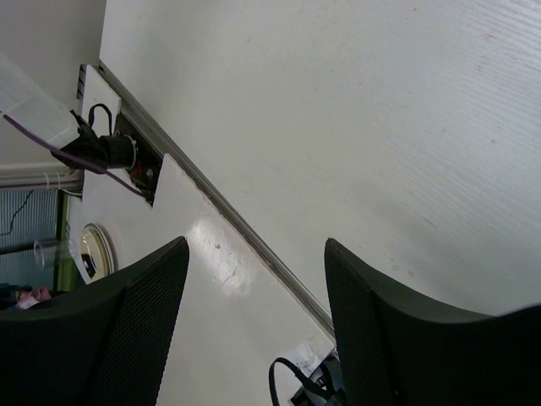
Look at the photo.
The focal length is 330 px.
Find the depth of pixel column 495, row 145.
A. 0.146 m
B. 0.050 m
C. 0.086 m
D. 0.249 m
D
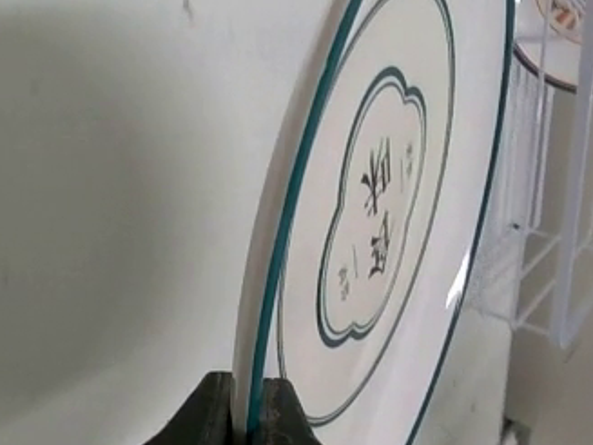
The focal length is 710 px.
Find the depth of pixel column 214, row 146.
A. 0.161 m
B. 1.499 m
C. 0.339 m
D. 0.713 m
C
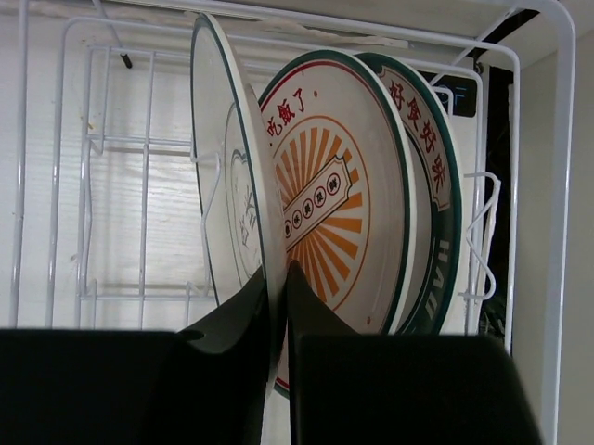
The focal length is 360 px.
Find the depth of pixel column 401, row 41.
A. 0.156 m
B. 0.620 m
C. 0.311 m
C
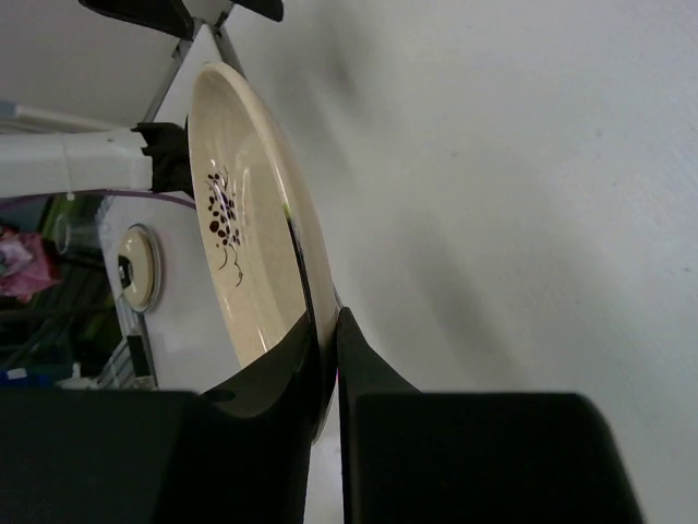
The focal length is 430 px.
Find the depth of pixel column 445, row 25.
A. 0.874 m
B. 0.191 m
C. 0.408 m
C
